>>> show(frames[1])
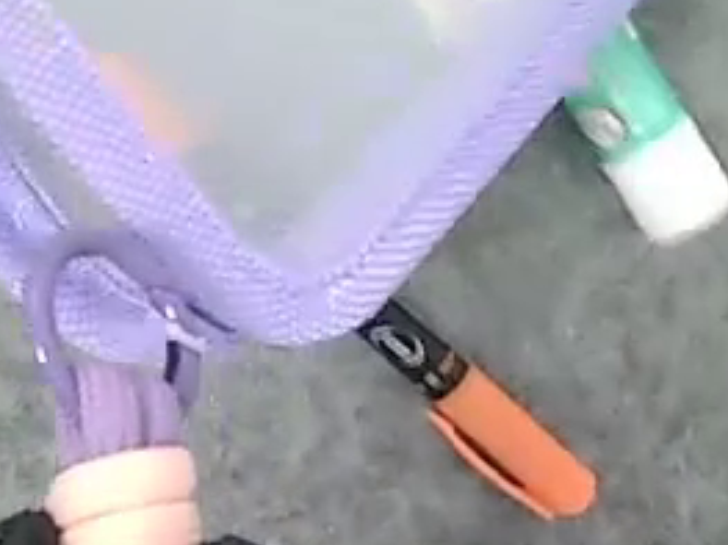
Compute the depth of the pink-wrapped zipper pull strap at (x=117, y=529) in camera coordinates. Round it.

13 centimeters

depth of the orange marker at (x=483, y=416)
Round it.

27 centimeters

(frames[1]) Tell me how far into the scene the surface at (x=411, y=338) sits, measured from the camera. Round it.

27 centimeters

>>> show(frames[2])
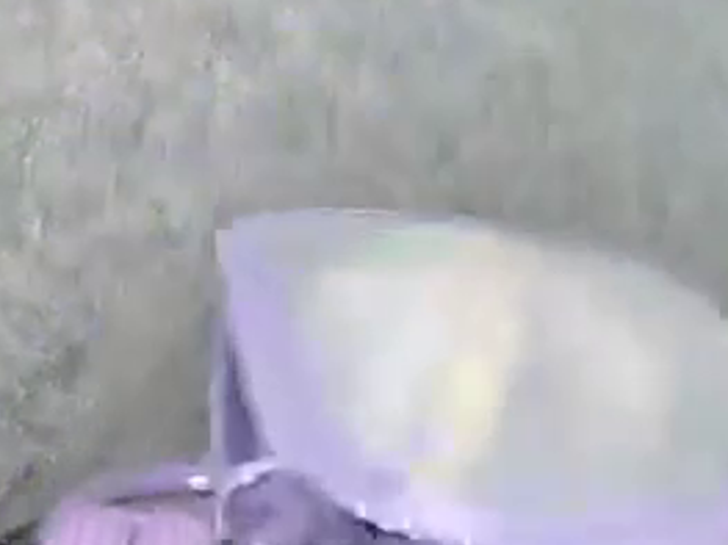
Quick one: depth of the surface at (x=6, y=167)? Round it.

32 centimeters

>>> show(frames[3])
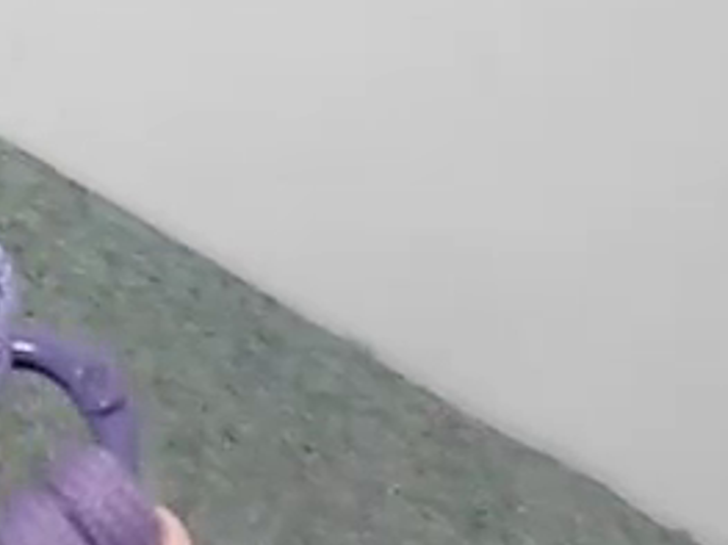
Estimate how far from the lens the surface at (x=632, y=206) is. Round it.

44 centimeters

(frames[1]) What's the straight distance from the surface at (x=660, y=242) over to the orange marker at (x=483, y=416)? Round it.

6 centimeters

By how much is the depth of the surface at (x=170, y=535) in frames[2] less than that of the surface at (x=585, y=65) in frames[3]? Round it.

30 centimeters

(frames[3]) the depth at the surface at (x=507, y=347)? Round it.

47 centimeters

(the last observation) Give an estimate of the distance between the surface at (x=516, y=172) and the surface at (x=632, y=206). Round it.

4 centimeters

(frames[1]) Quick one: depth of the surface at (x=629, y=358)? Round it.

29 centimeters

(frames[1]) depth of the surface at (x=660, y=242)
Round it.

29 centimeters

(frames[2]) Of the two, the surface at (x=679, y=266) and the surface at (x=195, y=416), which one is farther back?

the surface at (x=679, y=266)

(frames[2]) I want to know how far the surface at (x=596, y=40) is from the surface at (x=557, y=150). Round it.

4 centimeters

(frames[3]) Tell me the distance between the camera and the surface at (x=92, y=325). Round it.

42 centimeters

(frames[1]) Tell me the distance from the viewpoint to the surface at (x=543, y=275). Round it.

28 centimeters

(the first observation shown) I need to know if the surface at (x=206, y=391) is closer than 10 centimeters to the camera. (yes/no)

no

